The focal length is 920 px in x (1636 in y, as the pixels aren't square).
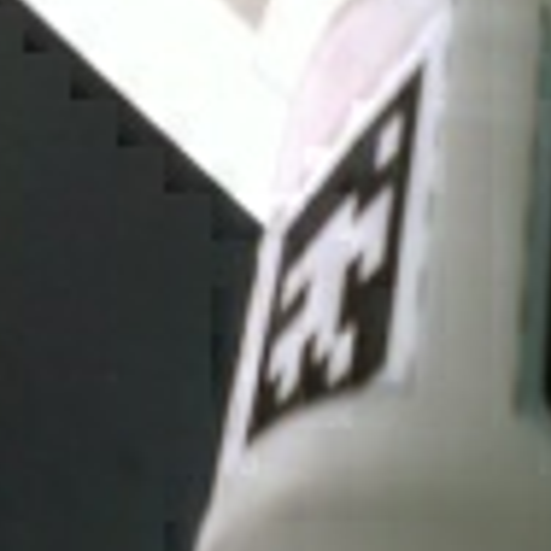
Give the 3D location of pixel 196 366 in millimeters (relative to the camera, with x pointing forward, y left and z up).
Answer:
(242, 21, -13)

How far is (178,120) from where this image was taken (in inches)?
7.27

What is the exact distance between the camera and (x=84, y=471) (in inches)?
10.27

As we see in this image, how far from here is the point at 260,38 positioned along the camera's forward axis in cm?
17.5

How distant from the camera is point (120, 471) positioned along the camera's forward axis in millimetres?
259

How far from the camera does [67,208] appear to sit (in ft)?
0.76

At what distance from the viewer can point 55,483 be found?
0.26 metres

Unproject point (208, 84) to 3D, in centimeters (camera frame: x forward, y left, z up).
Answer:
(18.1, 1.3, 2.0)

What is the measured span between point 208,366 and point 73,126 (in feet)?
0.16

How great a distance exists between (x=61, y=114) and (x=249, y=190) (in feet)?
0.19

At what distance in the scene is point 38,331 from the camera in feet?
0.81

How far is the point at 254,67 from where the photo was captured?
178 mm

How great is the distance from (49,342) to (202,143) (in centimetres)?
8.0

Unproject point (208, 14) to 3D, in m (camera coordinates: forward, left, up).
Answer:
(0.177, 0.013, 0.027)

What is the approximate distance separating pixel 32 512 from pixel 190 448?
52 mm

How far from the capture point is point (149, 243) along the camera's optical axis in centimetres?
23.2
